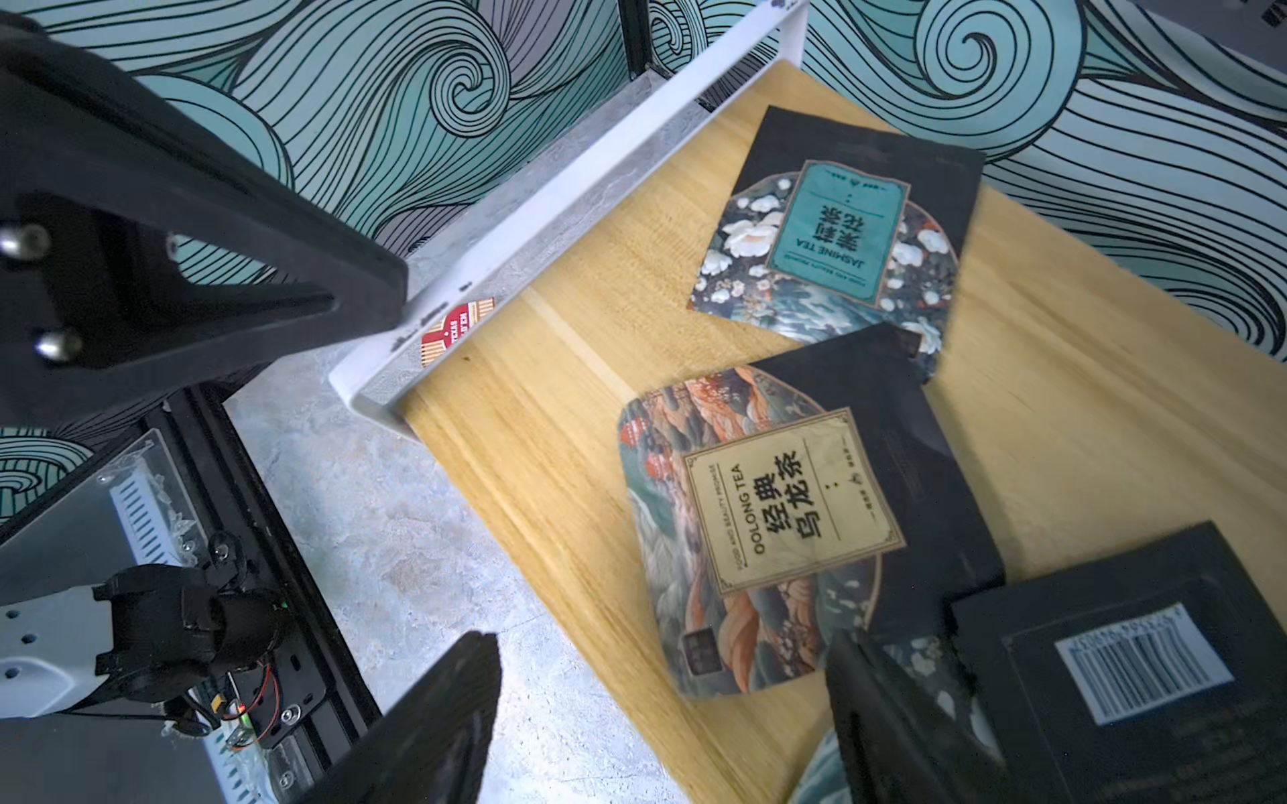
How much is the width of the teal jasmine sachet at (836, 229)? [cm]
8.1 centimetres
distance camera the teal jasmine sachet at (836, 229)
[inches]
6.2 inches from the camera.
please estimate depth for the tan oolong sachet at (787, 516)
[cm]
Maybe 12.9 centimetres.
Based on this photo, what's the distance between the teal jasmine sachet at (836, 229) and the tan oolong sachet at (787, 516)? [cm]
Just about 9.4 centimetres.
